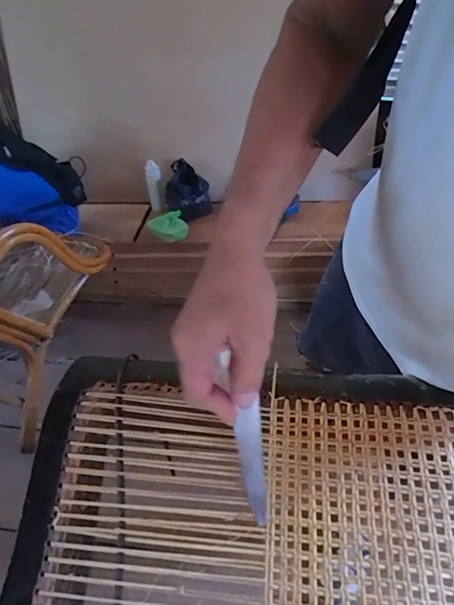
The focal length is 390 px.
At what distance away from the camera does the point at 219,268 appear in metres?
0.289

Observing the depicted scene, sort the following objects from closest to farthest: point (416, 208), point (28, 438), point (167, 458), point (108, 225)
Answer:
point (416, 208)
point (167, 458)
point (28, 438)
point (108, 225)

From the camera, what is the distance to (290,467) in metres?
0.370

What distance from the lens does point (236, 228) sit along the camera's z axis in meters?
0.289

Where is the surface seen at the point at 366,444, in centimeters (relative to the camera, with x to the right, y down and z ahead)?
(13.5, 13.7, 37.5)

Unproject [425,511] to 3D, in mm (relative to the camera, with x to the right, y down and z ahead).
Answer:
(176, 186, 345)

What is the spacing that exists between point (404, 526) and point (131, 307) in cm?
154.7

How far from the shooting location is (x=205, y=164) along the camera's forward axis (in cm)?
172.8

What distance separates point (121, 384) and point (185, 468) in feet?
0.375

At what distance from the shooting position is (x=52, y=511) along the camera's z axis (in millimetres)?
375

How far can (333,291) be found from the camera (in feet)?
2.239

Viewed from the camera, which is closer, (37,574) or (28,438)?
(37,574)

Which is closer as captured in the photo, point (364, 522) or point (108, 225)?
point (364, 522)

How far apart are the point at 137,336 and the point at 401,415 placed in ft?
4.993

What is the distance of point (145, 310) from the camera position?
1.780m

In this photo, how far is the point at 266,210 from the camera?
1.017 ft

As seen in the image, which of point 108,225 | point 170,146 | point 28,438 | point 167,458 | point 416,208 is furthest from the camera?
point 108,225

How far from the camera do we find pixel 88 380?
1.420 feet

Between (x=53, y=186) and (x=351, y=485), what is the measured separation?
160.7cm

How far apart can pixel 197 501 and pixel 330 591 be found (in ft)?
0.435

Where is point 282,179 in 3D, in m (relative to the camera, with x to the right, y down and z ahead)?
(0.044, -0.099, 0.313)

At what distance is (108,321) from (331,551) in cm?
154.4

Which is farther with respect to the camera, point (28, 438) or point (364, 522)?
point (28, 438)
